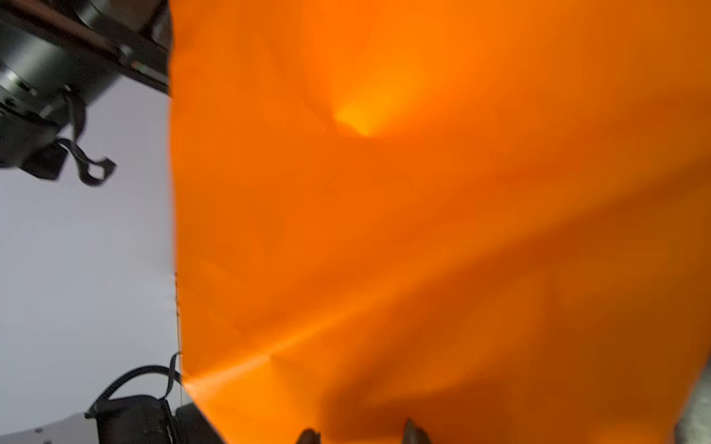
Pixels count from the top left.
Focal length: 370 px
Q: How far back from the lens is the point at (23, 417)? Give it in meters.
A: ~0.603 m
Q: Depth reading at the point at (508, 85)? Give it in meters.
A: ~0.067 m
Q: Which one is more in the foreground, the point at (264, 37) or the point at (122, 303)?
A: the point at (264, 37)
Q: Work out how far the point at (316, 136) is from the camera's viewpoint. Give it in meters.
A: ~0.084 m
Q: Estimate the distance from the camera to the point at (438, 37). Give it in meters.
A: ~0.070 m
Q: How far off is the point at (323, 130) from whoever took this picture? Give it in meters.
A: ~0.084 m
